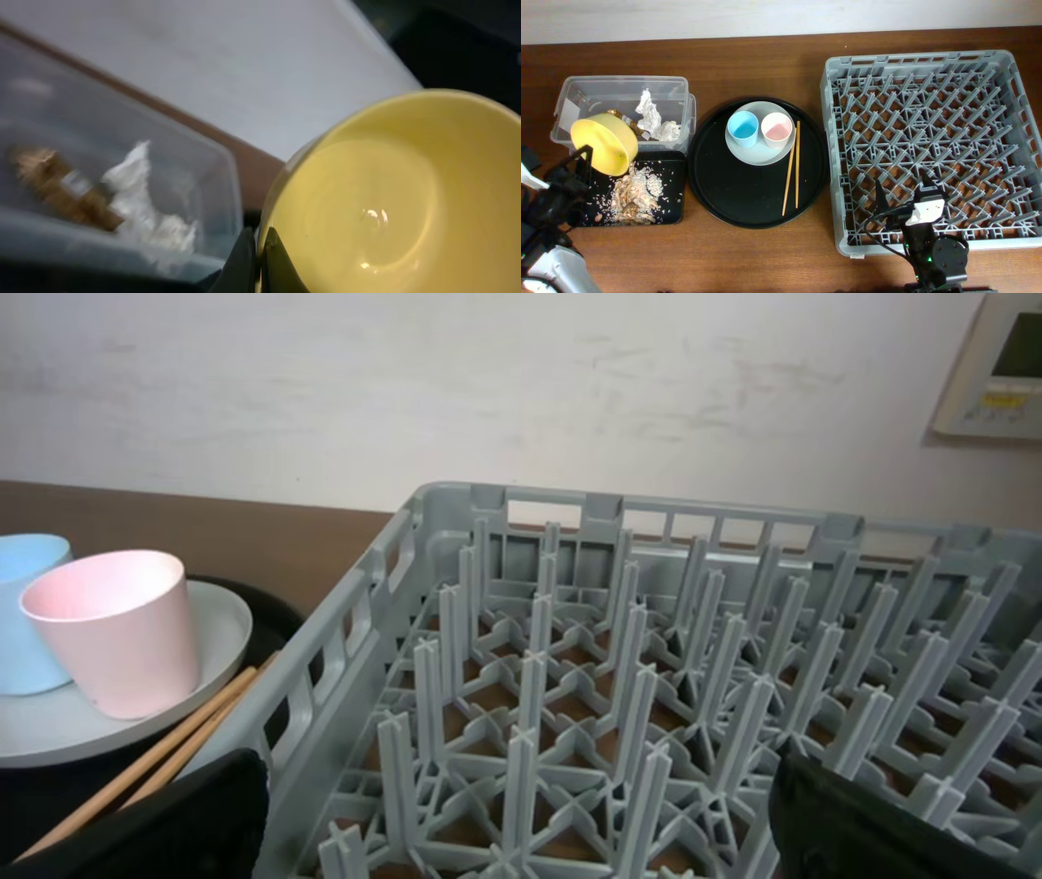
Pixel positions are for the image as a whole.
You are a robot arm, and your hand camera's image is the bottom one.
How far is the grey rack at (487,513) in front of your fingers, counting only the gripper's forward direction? around 35.0 centimeters
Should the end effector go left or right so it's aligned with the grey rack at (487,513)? left
